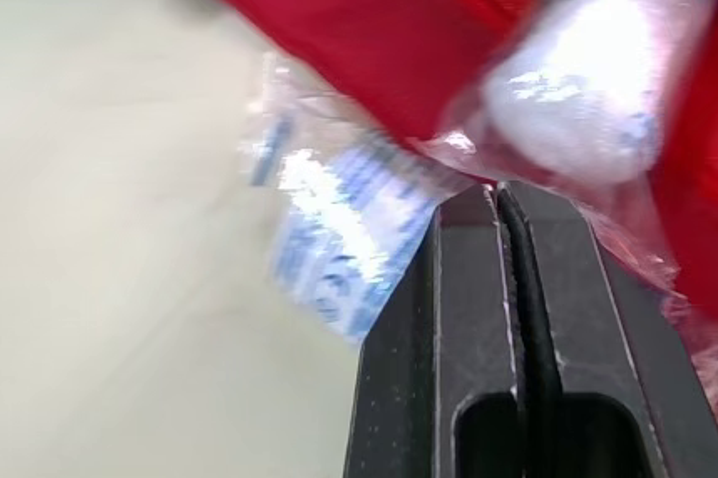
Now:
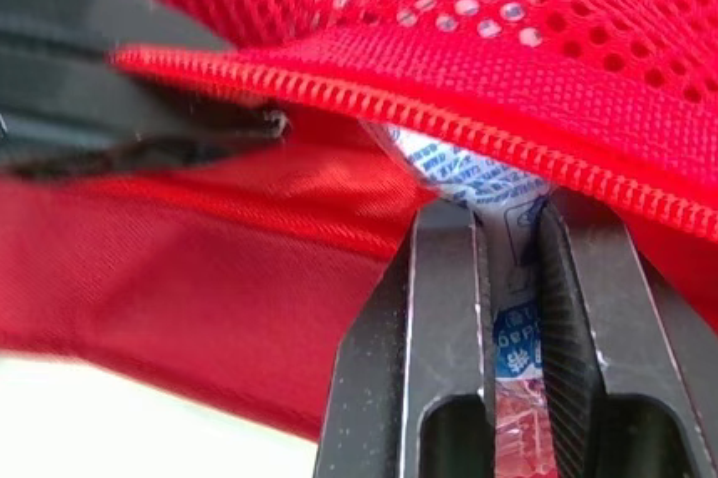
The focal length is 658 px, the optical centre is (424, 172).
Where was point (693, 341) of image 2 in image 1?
on the gripper
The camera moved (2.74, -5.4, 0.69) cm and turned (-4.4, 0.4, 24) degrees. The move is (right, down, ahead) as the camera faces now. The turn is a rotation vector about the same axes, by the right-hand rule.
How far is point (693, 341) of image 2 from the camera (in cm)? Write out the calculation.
Same point in image 1: it moves with the camera, so can't triangulate
Depth ≈ 6.5 cm
